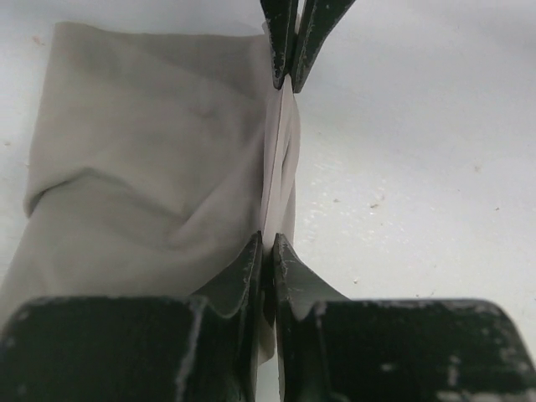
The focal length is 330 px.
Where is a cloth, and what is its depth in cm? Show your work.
Pixel: (164, 151)
Edge pixels: (30, 174), (293, 192)
Size in pixels = sqrt((293 - 30)^2 + (192 - 174)^2) = 264 px
Physical size ≈ 12.2 cm
Depth = focal length * physical size / size in pixels = 330 * 12.2 / 264 = 15.2 cm
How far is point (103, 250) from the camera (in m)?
0.149
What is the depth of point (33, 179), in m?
0.147
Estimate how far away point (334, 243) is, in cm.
16.4
